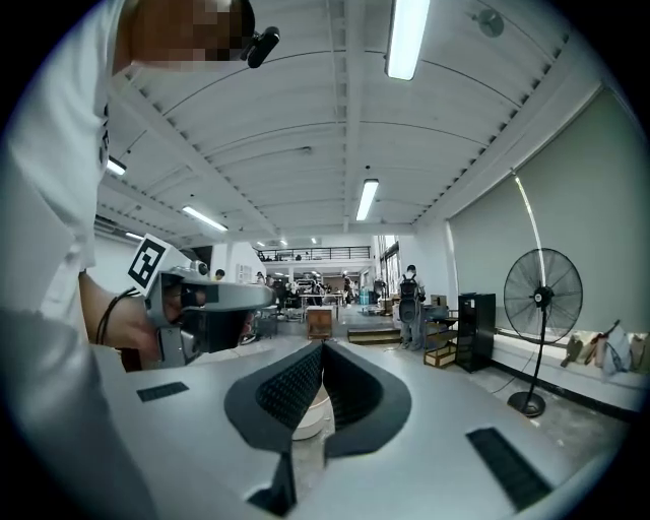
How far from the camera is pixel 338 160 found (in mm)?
1844

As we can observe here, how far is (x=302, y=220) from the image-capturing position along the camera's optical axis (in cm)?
366.2

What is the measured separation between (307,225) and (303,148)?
7.936 ft

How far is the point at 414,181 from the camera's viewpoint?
84.96 inches

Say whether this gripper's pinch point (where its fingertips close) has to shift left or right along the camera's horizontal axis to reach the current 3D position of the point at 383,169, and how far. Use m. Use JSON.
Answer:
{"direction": "right", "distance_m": 0.878}

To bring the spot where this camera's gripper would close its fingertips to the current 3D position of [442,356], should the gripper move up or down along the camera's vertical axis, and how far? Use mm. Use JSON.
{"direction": "down", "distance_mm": 1383}

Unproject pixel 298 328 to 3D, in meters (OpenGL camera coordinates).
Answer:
(-0.695, -1.759, -3.701)

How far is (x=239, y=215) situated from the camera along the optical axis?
3112mm

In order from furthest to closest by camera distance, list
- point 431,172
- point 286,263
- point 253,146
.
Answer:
point 286,263 > point 431,172 > point 253,146

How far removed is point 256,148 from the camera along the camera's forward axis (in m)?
1.535

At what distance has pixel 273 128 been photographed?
4.240ft

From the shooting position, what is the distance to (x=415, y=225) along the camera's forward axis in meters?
3.705

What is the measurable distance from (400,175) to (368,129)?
1012mm

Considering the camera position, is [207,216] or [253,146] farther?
[207,216]

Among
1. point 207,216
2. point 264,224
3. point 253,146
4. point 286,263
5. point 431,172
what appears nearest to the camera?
point 253,146

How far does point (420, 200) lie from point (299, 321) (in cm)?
414.7

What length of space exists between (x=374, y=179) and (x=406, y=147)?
0.608m

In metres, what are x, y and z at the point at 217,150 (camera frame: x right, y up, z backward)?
(-1.357, 1.400, -1.422)

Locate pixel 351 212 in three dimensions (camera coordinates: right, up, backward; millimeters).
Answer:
(602, 1073, -3240)

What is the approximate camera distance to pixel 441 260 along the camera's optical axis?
281.8cm

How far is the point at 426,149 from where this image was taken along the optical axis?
4.921ft

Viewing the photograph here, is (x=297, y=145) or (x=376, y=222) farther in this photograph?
(x=376, y=222)

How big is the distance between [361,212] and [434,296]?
2.492m

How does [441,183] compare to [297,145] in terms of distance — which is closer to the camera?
[297,145]

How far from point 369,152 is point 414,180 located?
1.036 m

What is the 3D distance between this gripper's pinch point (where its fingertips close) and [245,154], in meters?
2.314

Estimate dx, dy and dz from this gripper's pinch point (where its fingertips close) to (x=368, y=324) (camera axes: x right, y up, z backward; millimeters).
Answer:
(1191, -1687, -3763)
